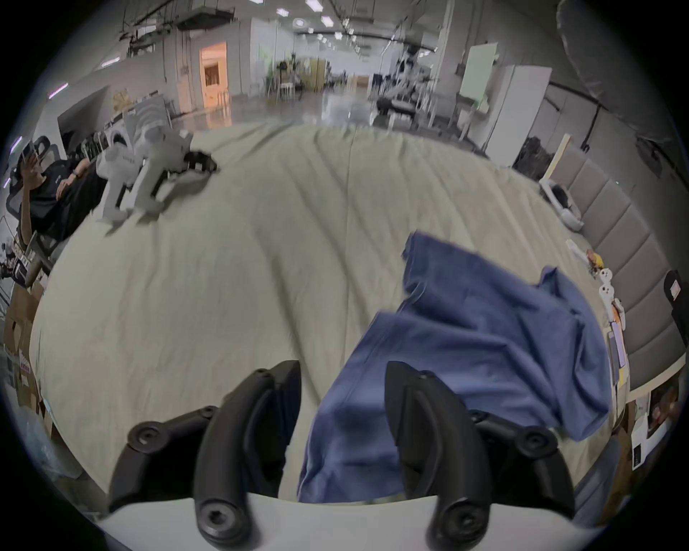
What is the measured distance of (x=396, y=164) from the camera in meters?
0.444

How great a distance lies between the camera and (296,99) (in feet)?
11.945

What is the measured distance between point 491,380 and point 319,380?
17.1 centimetres

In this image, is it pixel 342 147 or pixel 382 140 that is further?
pixel 382 140

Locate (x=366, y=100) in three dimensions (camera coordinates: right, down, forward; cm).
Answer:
(54.6, -429.6, 373.0)

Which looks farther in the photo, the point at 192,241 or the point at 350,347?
the point at 192,241

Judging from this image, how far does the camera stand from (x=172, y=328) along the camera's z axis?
0.172 meters

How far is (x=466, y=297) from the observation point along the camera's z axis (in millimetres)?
230

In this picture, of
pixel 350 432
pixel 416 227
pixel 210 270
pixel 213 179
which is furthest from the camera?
pixel 213 179

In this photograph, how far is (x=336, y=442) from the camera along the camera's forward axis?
4.82 inches

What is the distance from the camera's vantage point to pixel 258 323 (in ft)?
0.627

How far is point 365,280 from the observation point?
0.234 metres

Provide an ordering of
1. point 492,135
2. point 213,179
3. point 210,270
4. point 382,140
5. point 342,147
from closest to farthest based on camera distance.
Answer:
point 210,270 < point 213,179 < point 342,147 < point 382,140 < point 492,135

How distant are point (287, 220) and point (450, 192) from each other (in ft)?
1.177

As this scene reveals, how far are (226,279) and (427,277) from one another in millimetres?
243

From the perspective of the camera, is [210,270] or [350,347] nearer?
[350,347]

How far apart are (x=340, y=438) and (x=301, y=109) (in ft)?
14.726

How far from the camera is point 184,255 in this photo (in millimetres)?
230

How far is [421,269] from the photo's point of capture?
0.810 ft

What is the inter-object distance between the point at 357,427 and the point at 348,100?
5.516m

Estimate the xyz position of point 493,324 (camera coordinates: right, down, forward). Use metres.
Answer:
(0.189, 0.060, 0.209)

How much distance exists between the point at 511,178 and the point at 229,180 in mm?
997

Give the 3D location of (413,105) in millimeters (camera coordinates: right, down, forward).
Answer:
(1241, -3082, 2676)
